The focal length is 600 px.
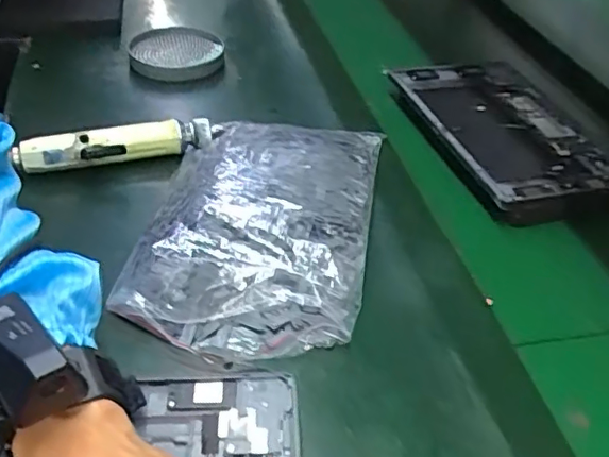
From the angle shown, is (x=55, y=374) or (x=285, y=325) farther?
(x=285, y=325)

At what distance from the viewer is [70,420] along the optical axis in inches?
11.87

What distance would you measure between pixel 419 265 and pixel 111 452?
295 millimetres

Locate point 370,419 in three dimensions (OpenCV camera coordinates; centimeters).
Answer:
(4.3, 12.4, 39.0)

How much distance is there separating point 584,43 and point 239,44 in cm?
74.9

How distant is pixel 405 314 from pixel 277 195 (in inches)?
5.60

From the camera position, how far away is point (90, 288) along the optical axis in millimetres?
349

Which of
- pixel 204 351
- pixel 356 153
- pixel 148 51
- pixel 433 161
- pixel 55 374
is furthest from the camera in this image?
pixel 148 51

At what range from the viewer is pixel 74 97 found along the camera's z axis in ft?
2.379

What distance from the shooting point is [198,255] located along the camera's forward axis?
1.478ft

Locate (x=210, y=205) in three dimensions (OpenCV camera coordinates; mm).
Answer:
(-76, -18, 486)

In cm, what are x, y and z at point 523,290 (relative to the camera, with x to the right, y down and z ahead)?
(19.9, 5.6, 54.5)

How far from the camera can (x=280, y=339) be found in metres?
0.430

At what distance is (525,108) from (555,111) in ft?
0.110

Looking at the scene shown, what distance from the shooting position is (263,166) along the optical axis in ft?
1.735

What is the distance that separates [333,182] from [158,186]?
17.3cm

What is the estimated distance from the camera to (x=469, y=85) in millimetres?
719

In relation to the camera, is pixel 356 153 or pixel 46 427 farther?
pixel 356 153

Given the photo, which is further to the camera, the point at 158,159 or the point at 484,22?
the point at 484,22

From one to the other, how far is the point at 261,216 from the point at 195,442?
19.5 cm

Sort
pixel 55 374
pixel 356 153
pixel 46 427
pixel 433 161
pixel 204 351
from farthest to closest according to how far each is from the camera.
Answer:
pixel 433 161
pixel 356 153
pixel 204 351
pixel 46 427
pixel 55 374

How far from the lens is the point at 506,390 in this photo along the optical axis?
16.30 inches

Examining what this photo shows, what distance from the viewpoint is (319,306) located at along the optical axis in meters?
0.431
